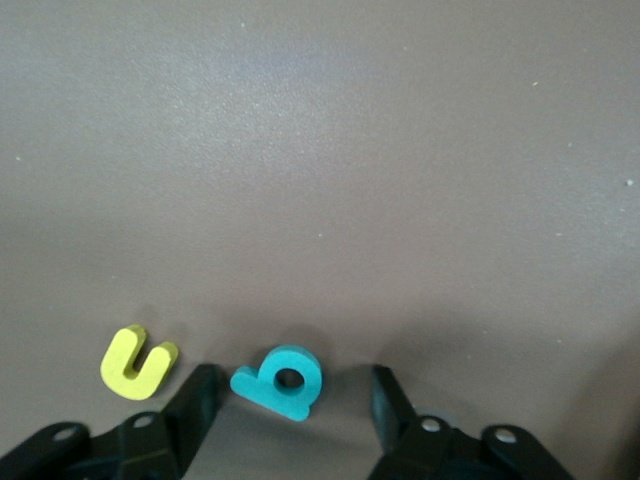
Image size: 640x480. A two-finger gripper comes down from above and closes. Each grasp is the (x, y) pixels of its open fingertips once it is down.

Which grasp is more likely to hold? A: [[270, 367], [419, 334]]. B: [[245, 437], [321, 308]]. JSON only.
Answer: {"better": "B", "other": "finger_hits_object"}

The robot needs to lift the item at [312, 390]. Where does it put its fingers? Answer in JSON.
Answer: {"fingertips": [[255, 425], [306, 318]]}

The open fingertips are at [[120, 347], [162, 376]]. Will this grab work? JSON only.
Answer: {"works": false, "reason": "too_narrow"}

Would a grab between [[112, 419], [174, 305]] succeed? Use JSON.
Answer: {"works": true}

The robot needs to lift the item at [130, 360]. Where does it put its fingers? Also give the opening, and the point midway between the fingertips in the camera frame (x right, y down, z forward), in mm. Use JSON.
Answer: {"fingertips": [[90, 333], [192, 390]], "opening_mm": 46, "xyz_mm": [-71, 47, 151]}

